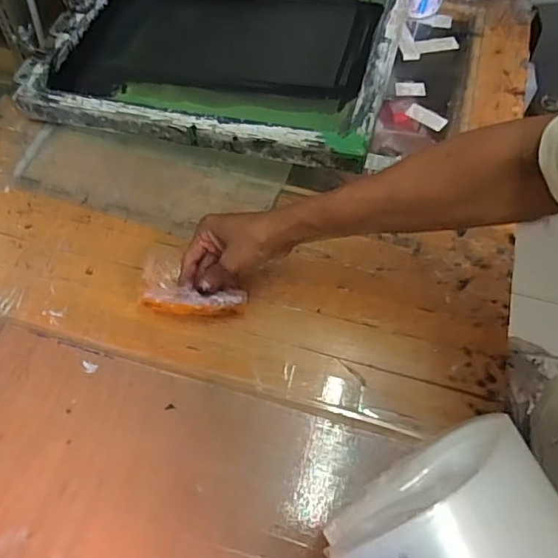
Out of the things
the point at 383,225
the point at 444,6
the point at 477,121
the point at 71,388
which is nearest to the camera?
the point at 383,225

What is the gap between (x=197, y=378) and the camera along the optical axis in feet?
1.861

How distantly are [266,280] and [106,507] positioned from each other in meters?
0.287

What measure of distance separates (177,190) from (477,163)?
15.02 inches

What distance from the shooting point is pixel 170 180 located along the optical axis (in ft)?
2.247

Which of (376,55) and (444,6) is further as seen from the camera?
(444,6)

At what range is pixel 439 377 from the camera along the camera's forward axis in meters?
0.578

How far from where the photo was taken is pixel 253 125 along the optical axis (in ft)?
2.081

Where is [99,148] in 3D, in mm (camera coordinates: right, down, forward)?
(-248, -179, 700)

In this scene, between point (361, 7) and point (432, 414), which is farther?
point (361, 7)

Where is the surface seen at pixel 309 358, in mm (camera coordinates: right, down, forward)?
(31, 85, 587)

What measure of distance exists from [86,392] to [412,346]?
354 mm

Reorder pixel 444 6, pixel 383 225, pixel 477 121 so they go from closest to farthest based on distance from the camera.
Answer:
1. pixel 383 225
2. pixel 477 121
3. pixel 444 6

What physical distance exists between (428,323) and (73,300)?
406mm

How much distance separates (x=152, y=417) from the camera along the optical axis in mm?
544

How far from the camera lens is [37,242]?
638 millimetres

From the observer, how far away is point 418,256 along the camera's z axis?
0.641 m

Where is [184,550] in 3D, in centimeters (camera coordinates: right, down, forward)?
(-8.7, 24.6, 48.8)

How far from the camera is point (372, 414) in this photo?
0.557 meters

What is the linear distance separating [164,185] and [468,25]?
541 mm

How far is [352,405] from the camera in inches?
22.14

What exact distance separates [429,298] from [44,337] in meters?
0.436
